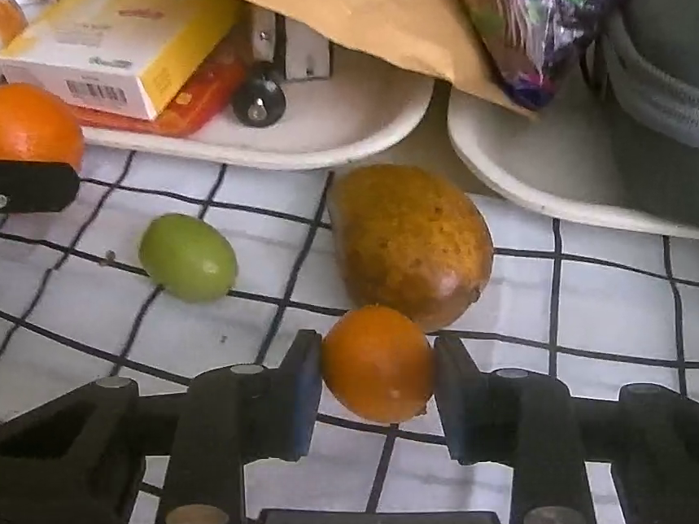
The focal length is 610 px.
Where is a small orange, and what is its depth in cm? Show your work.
Location: (377, 364)
Edges: (376, 423), (381, 306)
Apparent span = √((381 - 376)² + (423 - 306)²) = 117 px
True span ≈ 2.7 cm
Depth = focal length · true span / apparent span = 610 · 2.7 / 117 = 14.1 cm
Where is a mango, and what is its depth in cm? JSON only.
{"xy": [410, 243], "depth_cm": 18.9}
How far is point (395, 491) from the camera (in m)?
0.157
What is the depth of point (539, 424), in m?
0.079
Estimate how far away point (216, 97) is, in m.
0.287
